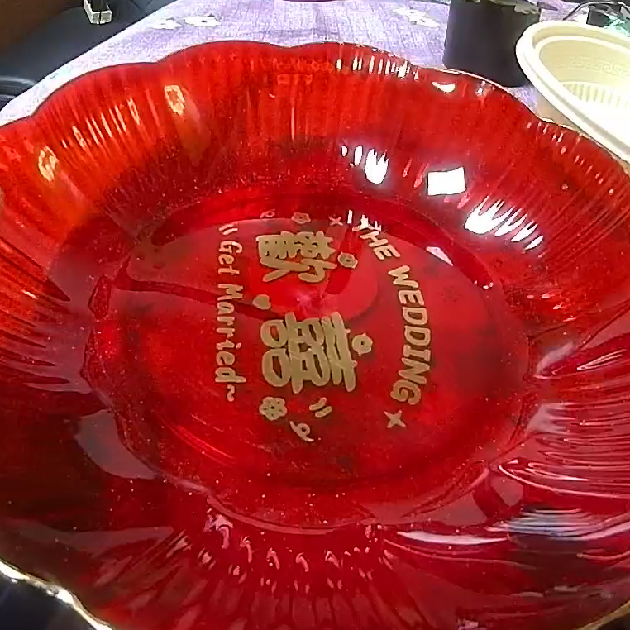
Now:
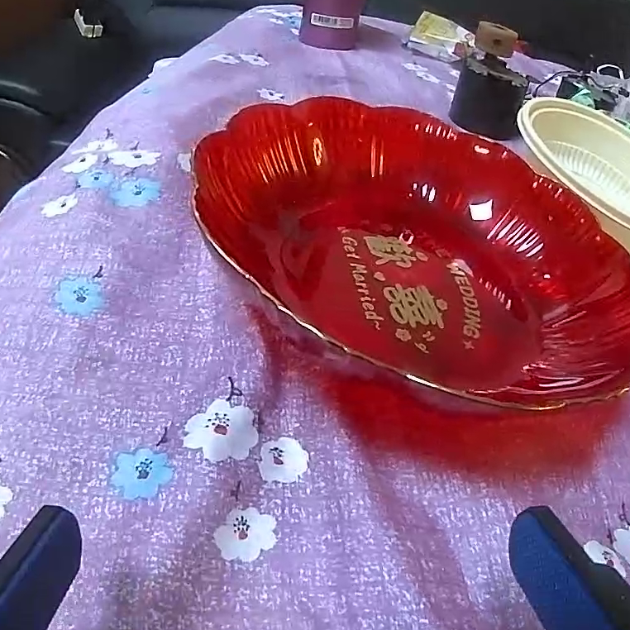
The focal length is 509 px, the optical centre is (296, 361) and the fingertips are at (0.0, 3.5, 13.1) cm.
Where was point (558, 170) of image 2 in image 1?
[577, 115]
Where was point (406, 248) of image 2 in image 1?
[324, 249]
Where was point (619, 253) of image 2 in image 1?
out of view
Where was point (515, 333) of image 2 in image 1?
[488, 388]
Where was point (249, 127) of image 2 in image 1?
[65, 100]
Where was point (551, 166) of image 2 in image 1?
[564, 108]
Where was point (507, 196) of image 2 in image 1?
[492, 157]
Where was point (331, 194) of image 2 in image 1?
[218, 179]
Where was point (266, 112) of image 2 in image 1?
[104, 72]
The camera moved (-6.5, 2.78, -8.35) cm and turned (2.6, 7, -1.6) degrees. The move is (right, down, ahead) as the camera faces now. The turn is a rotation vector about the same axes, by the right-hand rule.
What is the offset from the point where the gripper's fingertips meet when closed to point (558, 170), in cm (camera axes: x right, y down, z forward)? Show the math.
In image 1: (577, 115)
Lens distortion: too large to triangulate
Depth by eye: about 25.3 cm
Right of the camera: about 15.2 cm
Down from the camera: about -11.1 cm
Offset = (right, down, depth) - fingertips = (15.2, -11.1, 25.3) - (0.0, 3.5, 13.1) = (15.2, -14.6, 12.2) cm
If I closed now, would that point be between the fingertips? no
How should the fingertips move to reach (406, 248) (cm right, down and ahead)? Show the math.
In image 1: (324, 249)
Lens distortion: small
Without the rotation = (324, 249) rotated by (-2.6, -7, 1.6) degrees = (265, 273)
Parallax in x = 265 - 406 = -141 px
Pixels from centre = 265 - 296 = -31 px
Depth = (focal length * move right - pixels from centre * move ahead) / parallax = (509 * (-6.5) - (-31) * (-8.35)) / (-141) = (-3308.5 - 258.85) / (-141) = -3567.35 / (-141) = 25.3 cm
Right of the camera: about 5.6 cm
Down from the camera: about -5.8 cm
Offset = (right, down, depth) - fingertips = (5.6, -5.8, 25.3) - (0.0, 3.5, 13.1) = (5.6, -9.3, 12.2) cm
If I closed now, would that point be between the fingertips? no
